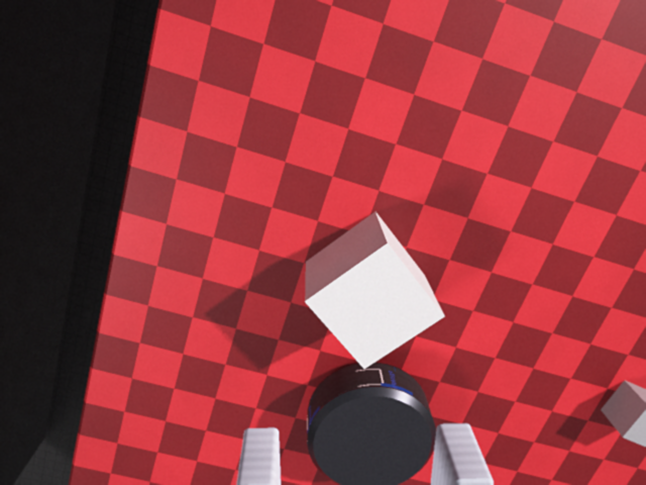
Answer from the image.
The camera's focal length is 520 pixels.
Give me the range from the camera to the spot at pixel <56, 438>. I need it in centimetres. About 143 cm from the camera.
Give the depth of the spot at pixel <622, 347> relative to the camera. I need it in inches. The spot at pixel <622, 347> sits about 14 in away.
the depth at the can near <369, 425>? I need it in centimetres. Looks like 33 cm.
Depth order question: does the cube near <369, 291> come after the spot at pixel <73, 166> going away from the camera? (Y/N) N
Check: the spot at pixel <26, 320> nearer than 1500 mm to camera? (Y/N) Y
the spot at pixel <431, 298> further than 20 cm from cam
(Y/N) Y
